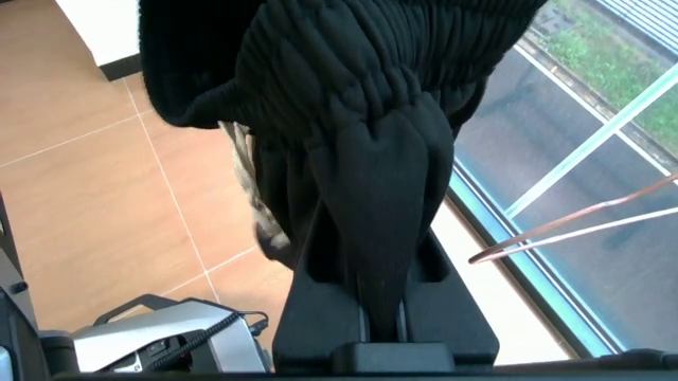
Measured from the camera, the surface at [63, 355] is 0.4 m away.
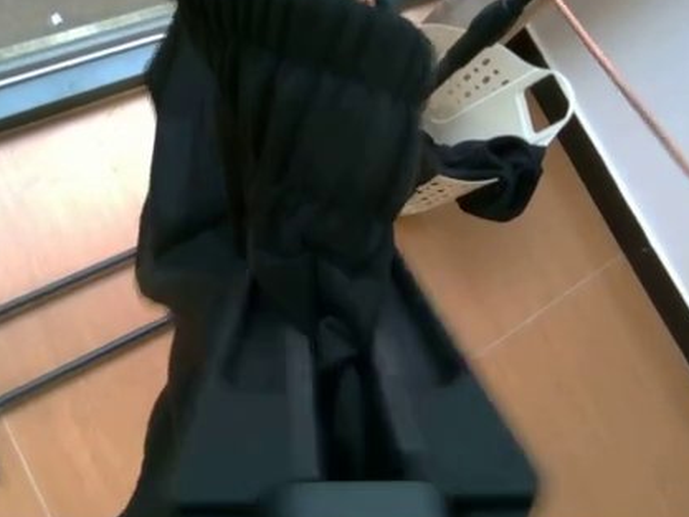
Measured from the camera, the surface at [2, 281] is 1.0 m away.
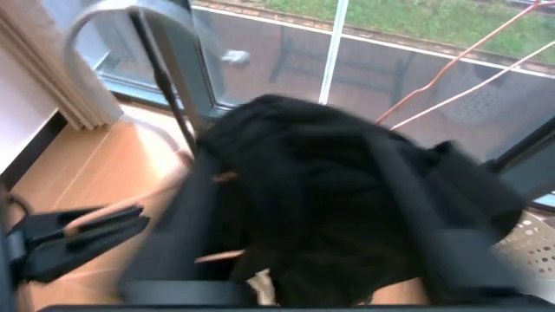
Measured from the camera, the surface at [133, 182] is 1.3 m away.
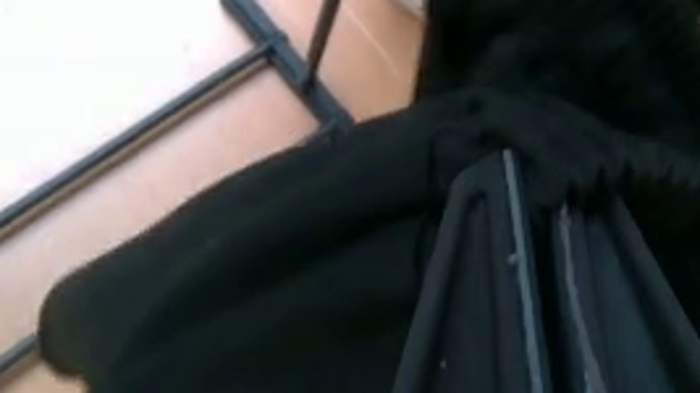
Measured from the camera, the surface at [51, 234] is 1.2 m away.
